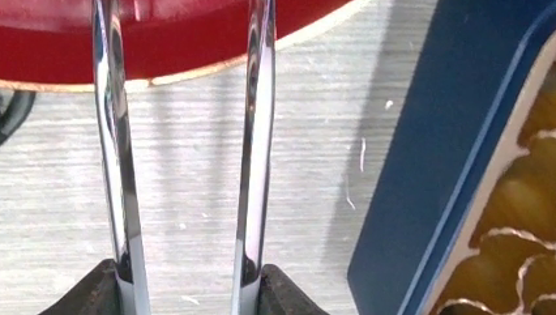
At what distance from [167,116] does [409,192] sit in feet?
0.328

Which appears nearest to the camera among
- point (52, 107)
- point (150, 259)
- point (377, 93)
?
point (52, 107)

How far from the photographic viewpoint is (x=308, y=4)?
7.33 inches

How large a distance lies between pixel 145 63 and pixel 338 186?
4.38 inches

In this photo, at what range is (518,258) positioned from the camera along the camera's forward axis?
0.239m

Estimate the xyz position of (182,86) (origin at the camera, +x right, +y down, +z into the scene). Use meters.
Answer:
(-0.037, -0.027, 0.216)

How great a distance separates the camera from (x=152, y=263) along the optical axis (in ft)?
0.872

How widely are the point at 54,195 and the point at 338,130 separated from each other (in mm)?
124

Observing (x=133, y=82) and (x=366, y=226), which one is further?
(x=366, y=226)

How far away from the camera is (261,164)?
0.410 feet

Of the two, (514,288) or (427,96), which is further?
(514,288)

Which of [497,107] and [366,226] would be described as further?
[366,226]

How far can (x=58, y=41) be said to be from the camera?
0.615 ft

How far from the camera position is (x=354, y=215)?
0.271 m

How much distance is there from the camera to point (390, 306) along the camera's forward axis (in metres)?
0.241

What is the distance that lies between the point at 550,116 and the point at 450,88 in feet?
0.106

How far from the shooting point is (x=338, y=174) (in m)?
0.255

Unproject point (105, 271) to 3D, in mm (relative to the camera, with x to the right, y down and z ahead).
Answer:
(-41, 27, 127)

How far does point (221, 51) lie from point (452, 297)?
14.3 cm

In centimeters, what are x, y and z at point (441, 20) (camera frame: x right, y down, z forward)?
(5.7, -4.8, 21.4)

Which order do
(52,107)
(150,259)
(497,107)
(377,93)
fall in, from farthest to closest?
(150,259) → (377,93) → (52,107) → (497,107)

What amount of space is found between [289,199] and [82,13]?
0.393ft

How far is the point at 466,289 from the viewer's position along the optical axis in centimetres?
24.9
